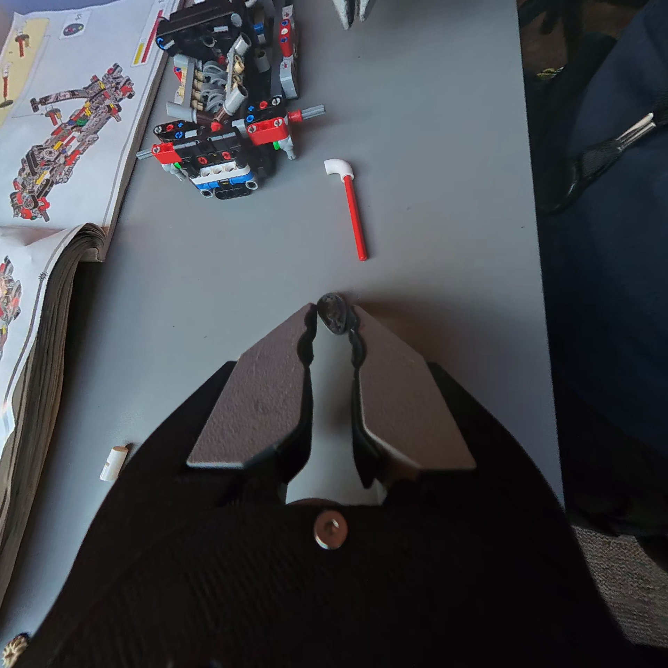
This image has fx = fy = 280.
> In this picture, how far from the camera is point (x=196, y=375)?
Approx. 16 centimetres.
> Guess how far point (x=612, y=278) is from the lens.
Approx. 16 centimetres.
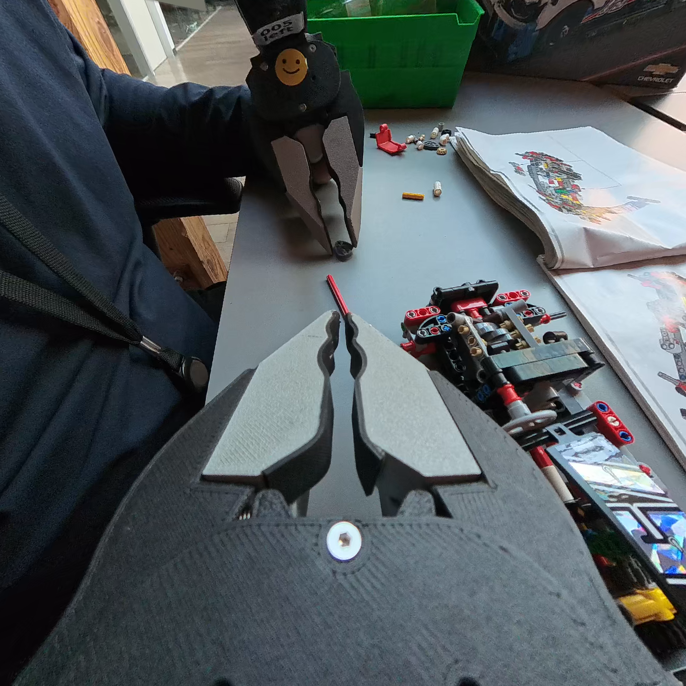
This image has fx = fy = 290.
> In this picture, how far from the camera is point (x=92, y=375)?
Approx. 18 centimetres.
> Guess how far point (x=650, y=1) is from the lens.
Approx. 42 centimetres.
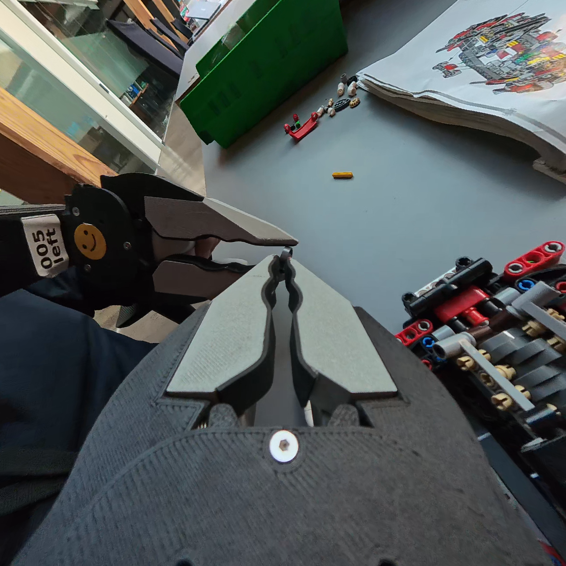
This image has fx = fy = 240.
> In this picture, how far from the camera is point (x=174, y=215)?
Approx. 15 centimetres.
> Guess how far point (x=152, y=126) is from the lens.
Approx. 479 centimetres.
